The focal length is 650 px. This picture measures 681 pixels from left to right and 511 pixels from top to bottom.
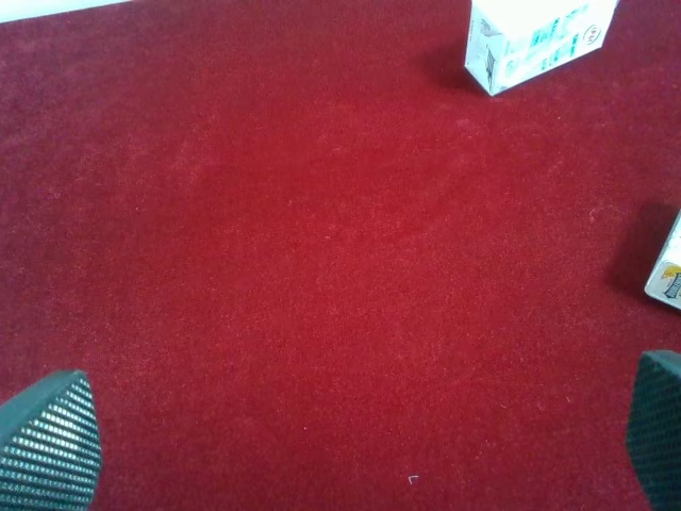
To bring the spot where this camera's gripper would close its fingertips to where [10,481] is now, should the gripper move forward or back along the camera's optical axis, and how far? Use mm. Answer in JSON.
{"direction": "back", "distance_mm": 28}

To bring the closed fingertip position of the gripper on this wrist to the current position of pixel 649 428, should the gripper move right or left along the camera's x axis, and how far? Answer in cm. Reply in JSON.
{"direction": "right", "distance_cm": 4.9}

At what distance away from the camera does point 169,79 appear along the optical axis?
1.801ft

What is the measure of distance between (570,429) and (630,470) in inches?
1.38

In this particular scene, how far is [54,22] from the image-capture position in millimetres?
604

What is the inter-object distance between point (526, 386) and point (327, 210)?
18.0cm

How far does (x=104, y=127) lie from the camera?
0.52 metres

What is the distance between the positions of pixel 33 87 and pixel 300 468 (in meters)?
0.40

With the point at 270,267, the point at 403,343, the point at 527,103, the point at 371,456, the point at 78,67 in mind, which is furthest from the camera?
the point at 78,67

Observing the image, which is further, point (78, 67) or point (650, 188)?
point (78, 67)

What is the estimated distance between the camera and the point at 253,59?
0.56 metres

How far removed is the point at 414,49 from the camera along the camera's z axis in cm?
55.2

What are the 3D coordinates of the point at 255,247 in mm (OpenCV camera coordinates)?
(-61, -7, 446)

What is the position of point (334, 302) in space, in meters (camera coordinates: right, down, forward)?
(-0.006, 0.029, 0.418)

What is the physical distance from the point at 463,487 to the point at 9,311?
0.31m

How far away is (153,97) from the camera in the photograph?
538mm

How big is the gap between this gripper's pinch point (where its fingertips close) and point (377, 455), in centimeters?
25.5

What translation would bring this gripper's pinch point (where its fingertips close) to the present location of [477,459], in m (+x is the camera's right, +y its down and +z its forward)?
(0.069, 0.082, 0.237)

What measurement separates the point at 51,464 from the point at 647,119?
0.49 m

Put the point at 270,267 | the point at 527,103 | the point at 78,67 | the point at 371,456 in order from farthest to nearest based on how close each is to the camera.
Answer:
the point at 78,67 → the point at 527,103 → the point at 270,267 → the point at 371,456

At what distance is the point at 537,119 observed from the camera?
0.50m

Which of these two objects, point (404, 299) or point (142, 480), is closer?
point (142, 480)

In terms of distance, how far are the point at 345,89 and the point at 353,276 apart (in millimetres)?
180

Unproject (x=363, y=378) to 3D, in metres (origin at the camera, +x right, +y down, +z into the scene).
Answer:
(0.012, 0.072, 0.387)

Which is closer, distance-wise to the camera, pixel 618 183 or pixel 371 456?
pixel 371 456

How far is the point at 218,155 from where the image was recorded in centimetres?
49.7

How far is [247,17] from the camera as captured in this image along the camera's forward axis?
59.1cm
